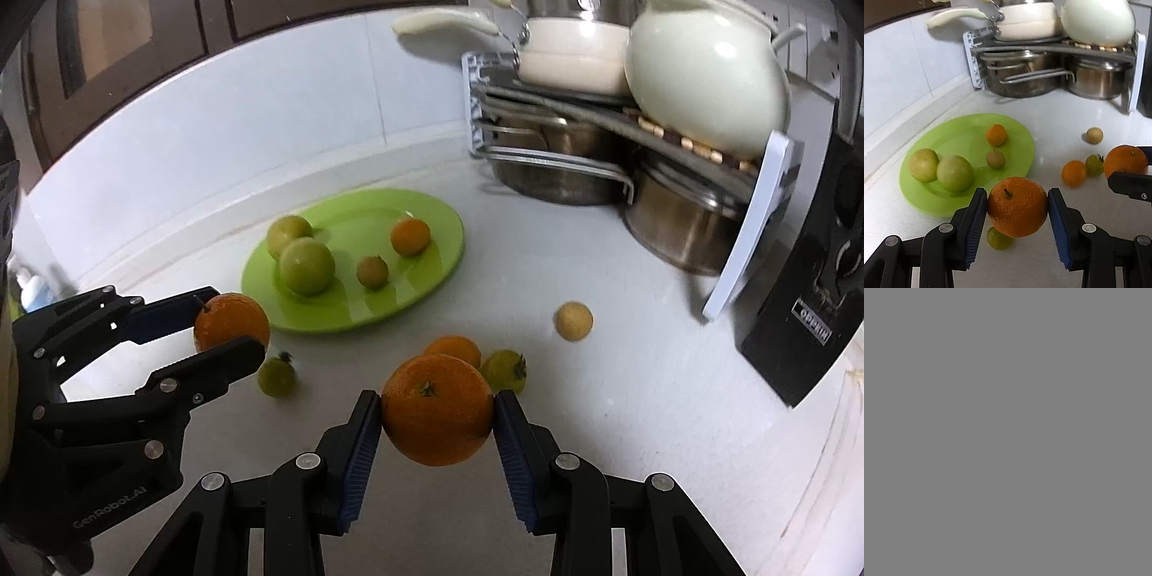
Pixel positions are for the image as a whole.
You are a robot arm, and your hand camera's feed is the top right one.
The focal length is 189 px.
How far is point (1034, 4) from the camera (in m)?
0.325
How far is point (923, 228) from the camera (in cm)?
20.9
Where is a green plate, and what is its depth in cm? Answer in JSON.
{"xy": [1019, 132], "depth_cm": 31.2}
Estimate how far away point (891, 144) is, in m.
0.328
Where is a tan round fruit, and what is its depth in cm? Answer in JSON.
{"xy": [1095, 135], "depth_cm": 28.2}
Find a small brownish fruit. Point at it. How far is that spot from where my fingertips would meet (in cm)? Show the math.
Where the fingertips would meet: at (1016, 193), depth ~ 13.1 cm
Small brownish fruit: at (995, 160), depth ~ 26.0 cm
Forward = object depth - fingertip depth = 26.0 - 13.1 = 12.9 cm
Right of the fingertips ~ -3.0 cm
Down from the fingertips ~ -1.3 cm
Distance = sqrt(forward**2 + right**2 + down**2) = sqrt(12.9**2 + (-3.0)**2 + (-1.3)**2) = 13.3 cm
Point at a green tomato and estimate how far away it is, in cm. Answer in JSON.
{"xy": [1094, 165], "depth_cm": 23.3}
